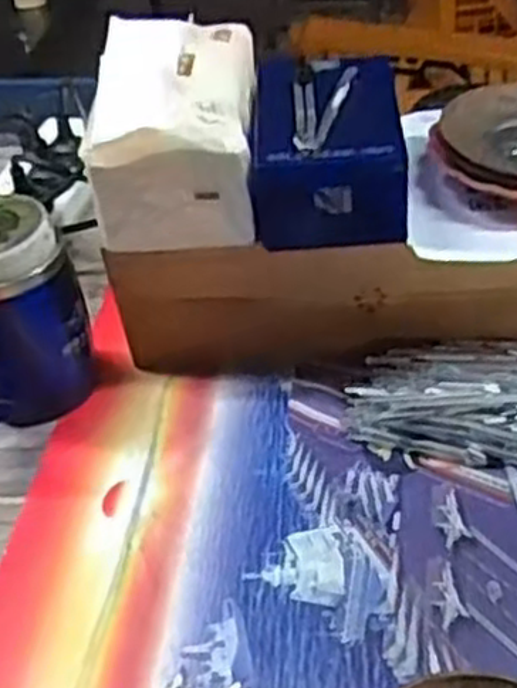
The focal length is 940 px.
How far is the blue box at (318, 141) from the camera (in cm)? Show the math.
Endpoints: (326, 61), (326, 249)
Physical size ≈ 12.2 cm
Size in pixels = 249 − 61 = 188 px
Depth = focal length × physical size ÷ size in pixels = 940 × 12.2 ÷ 188 = 61.0 cm
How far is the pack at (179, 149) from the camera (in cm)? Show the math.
Endpoints: (168, 18), (168, 252)
Physical size ≈ 15.2 cm
Size in pixels = 252 − 18 = 234 px
Depth = focal length × physical size ÷ size in pixels = 940 × 15.2 ÷ 234 = 61.1 cm
